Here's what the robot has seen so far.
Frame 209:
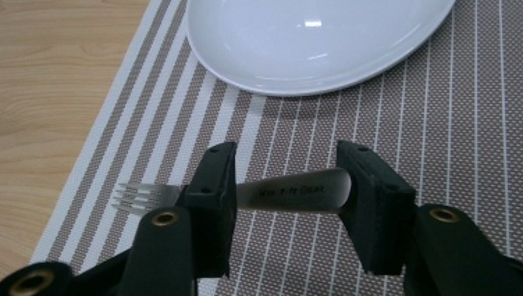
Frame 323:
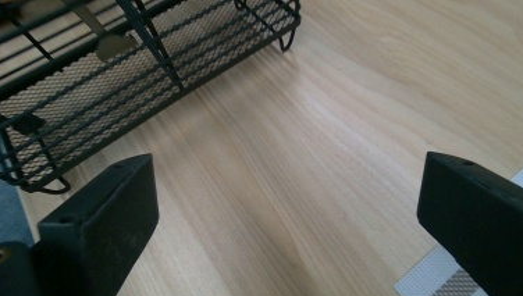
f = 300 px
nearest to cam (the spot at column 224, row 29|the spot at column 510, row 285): The spot at column 510, row 285
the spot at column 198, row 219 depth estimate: 181 millimetres
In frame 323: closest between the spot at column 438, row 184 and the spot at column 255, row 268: The spot at column 438, row 184
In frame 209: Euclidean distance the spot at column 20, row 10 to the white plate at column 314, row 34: 383 millimetres
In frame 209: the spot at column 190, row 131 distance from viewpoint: 224 millimetres
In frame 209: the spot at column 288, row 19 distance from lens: 232 millimetres
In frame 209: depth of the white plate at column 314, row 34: 221 millimetres
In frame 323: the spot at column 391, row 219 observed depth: 172 millimetres
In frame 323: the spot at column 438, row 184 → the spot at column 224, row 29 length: 207 millimetres
